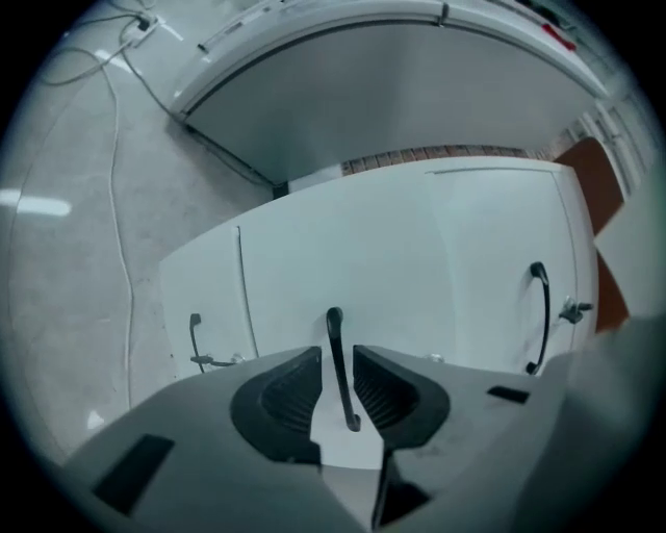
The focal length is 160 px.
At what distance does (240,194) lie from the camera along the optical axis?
481 millimetres

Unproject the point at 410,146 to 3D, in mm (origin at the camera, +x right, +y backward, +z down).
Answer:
(315, -525, -509)

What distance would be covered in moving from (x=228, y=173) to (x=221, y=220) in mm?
185

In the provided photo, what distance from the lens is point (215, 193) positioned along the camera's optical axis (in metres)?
0.376

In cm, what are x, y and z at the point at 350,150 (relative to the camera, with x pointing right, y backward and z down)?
(5.9, -53.5, -46.3)

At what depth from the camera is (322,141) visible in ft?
1.520

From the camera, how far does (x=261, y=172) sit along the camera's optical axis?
0.558m

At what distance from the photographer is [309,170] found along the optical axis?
0.626 metres

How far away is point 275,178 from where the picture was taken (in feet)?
2.061

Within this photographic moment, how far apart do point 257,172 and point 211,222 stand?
0.335m

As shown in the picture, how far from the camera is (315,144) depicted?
1.554 ft

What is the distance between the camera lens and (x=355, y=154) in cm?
56.5

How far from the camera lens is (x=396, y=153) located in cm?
61.1

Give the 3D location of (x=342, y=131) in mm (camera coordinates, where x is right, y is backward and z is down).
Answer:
(26, -431, -457)
